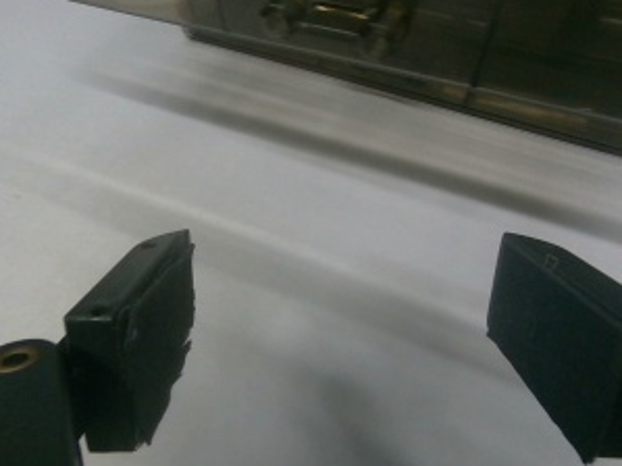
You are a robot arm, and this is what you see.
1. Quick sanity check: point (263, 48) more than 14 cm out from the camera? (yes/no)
Yes
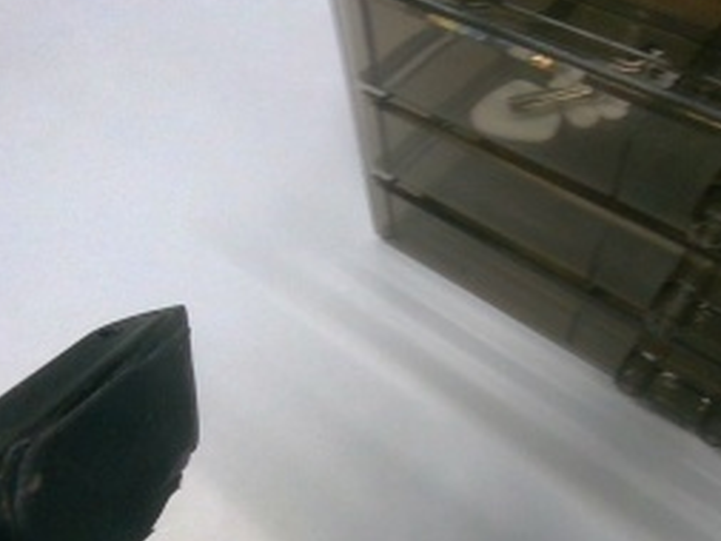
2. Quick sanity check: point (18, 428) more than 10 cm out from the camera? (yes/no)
No
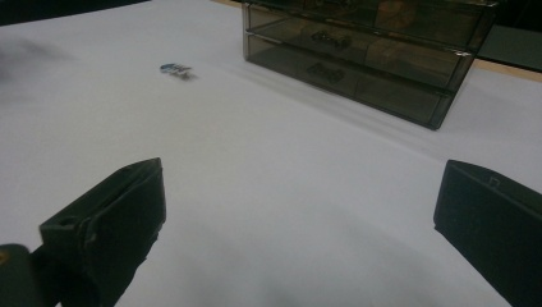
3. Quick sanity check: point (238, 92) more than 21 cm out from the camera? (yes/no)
Yes
